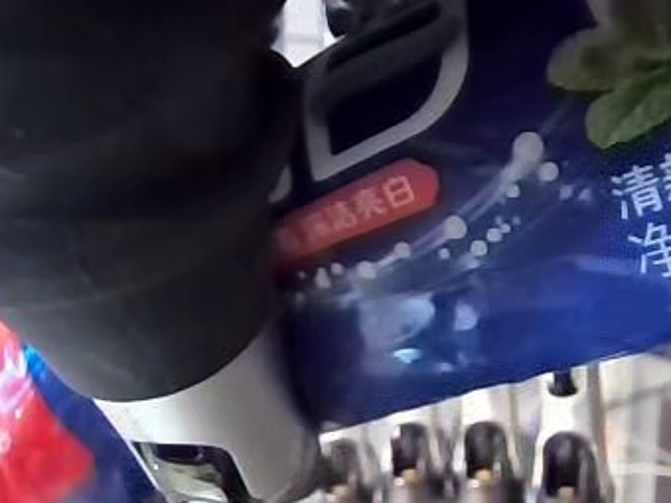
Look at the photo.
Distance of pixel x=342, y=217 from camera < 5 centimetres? Nope.
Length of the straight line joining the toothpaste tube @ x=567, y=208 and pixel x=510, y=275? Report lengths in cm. 1.0 centimetres.
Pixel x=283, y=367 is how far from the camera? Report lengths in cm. 8.1 centimetres.
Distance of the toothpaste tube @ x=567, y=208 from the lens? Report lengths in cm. 6.8 centimetres.
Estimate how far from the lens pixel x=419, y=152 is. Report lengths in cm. 7.3 centimetres.
